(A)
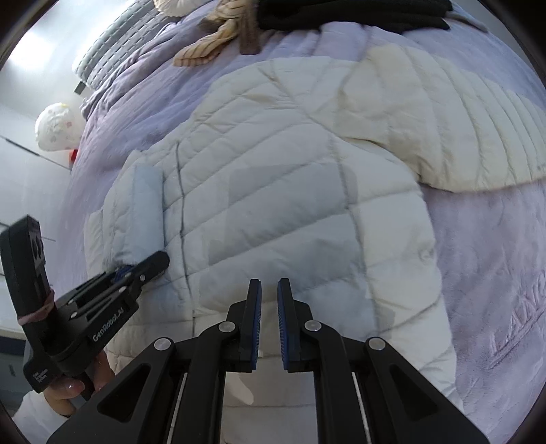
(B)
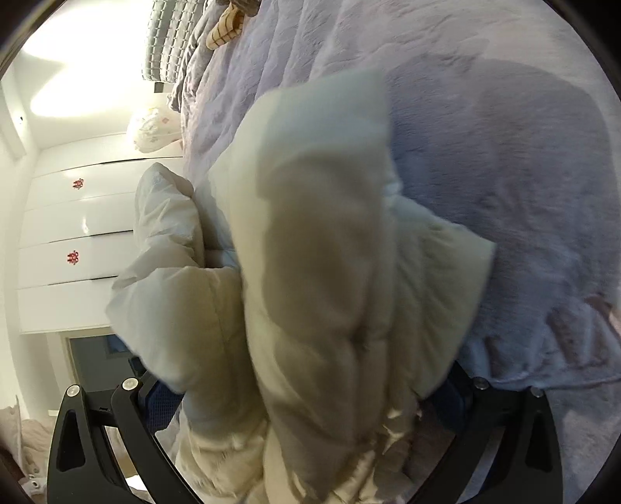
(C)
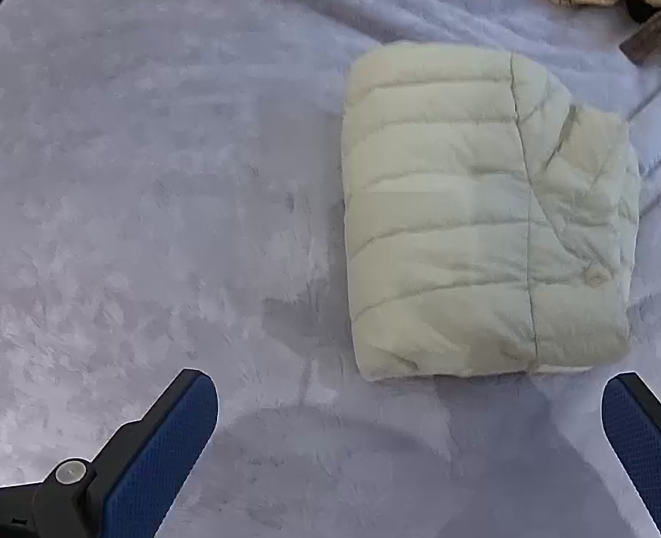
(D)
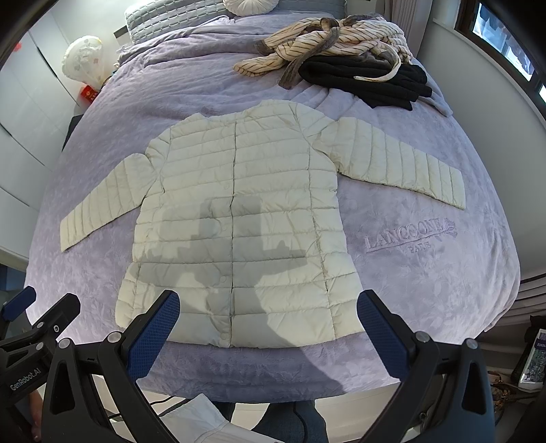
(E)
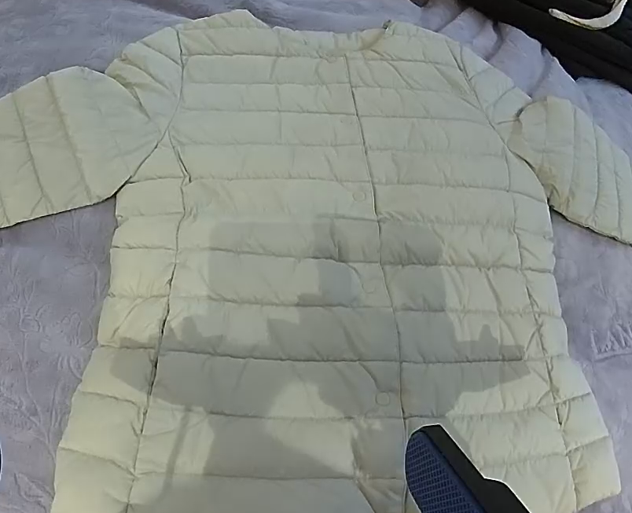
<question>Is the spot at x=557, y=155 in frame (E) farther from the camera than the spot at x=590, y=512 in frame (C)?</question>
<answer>Yes</answer>
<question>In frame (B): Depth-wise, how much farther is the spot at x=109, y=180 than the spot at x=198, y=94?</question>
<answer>62 cm</answer>
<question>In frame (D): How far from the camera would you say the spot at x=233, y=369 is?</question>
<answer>26 cm</answer>
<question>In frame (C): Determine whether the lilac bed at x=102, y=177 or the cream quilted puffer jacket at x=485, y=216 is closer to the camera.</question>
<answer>The cream quilted puffer jacket</answer>
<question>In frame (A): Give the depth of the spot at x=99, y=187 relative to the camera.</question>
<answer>41 cm</answer>
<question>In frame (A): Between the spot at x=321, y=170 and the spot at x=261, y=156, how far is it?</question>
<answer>5 cm</answer>
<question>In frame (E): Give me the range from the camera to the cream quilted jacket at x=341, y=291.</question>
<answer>36 cm</answer>
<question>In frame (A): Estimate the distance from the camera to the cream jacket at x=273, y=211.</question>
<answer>15 cm</answer>
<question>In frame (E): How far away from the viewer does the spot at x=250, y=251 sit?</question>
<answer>36 cm</answer>
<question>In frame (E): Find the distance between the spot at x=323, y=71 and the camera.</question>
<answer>49 cm</answer>
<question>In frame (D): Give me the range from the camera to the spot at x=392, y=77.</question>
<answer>41 cm</answer>
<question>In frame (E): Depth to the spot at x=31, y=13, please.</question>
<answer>50 cm</answer>
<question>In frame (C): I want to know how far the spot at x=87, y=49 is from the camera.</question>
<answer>51 cm</answer>
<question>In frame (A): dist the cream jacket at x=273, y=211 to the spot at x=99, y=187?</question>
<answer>53 cm</answer>
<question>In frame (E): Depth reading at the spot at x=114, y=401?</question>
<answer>28 cm</answer>
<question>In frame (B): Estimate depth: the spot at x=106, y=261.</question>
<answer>143 cm</answer>
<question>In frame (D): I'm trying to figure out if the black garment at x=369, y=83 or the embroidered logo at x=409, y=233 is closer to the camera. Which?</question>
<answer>The embroidered logo</answer>
